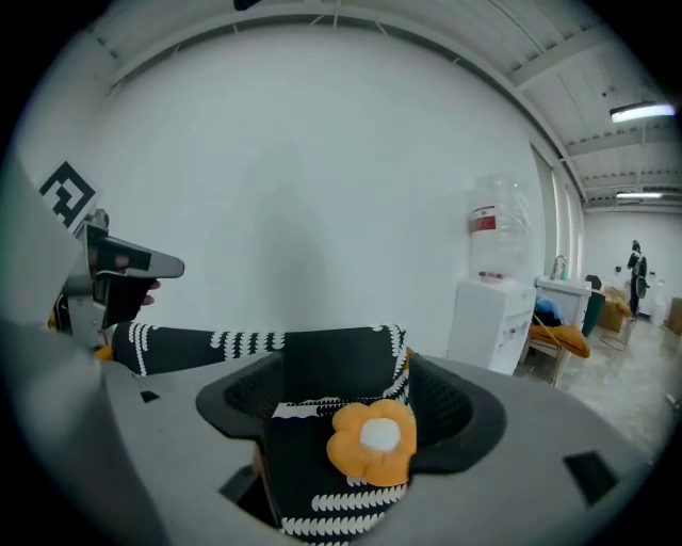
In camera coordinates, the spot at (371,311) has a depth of 0.681 m.
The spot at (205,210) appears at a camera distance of 0.507 m.
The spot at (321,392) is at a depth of 0.556 m.
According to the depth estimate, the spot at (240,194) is 0.528 m from the camera.
